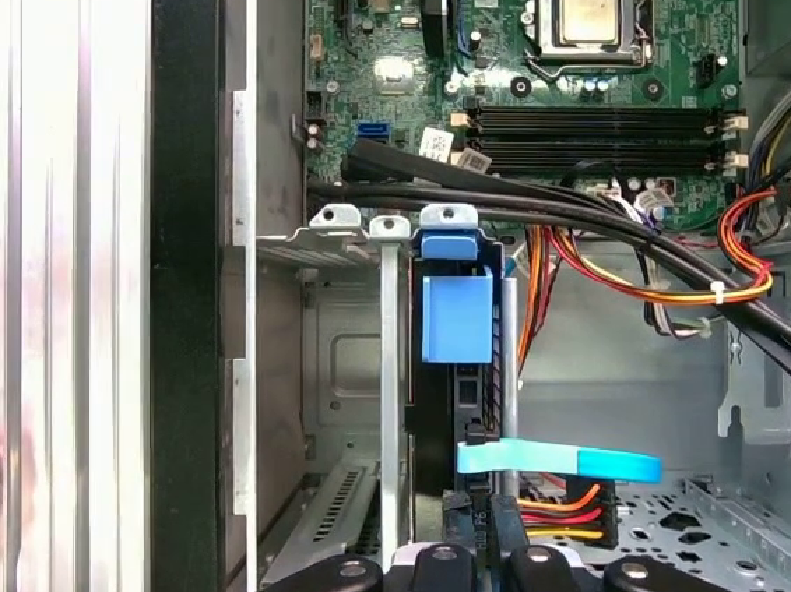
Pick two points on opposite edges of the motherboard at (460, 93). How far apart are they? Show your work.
True size ≈ 24.2 cm
Edge pixels: (306, 93), (738, 93)
Size in the image = 738 - 306 = 432 px
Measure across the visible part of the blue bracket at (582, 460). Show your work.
True size ≈ 6.5 cm
Edge pixels: (457, 454), (662, 465)
Size in the image = sqrt((662 - 457)^2 + (465 - 454)^2) = 205 px
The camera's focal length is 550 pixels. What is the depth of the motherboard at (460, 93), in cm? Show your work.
Depth = focal length * true size / size in the image = 550 * 24.2 / 432 = 30.8 cm
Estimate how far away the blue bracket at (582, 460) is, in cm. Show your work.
Depth = focal length * true size / size in the image = 550 * 6.5 / 205 = 17.4 cm
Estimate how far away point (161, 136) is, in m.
0.150
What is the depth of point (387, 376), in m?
0.171
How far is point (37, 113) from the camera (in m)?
0.322
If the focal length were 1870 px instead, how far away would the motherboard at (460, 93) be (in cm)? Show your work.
Depth = focal length * true size / size in the image = 1870 * 24.2 / 432 = 104.8 cm
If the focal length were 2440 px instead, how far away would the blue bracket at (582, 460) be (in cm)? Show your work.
Depth = focal length * true size / size in the image = 2440 * 6.5 / 205 = 77.4 cm
